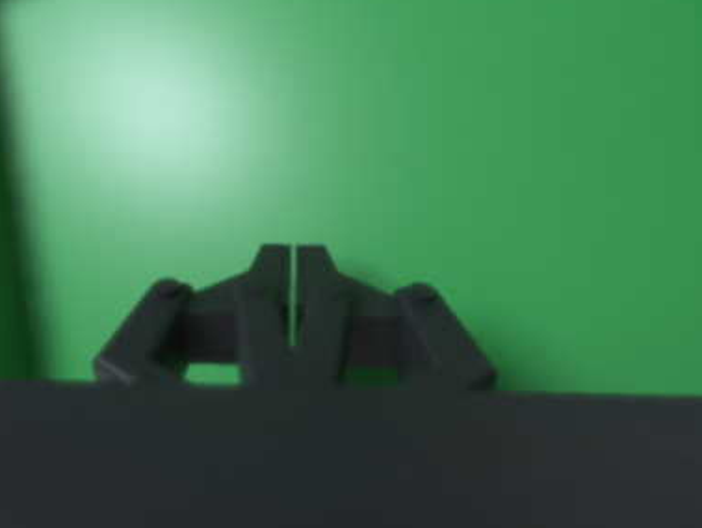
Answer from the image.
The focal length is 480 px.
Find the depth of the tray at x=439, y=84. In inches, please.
4.5 in
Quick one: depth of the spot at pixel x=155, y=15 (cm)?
12.1 cm
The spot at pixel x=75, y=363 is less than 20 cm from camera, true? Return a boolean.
True
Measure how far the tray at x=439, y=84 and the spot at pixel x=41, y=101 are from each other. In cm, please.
11.1 cm
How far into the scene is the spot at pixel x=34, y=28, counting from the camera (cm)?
12.4 cm
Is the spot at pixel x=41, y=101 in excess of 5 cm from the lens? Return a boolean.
True
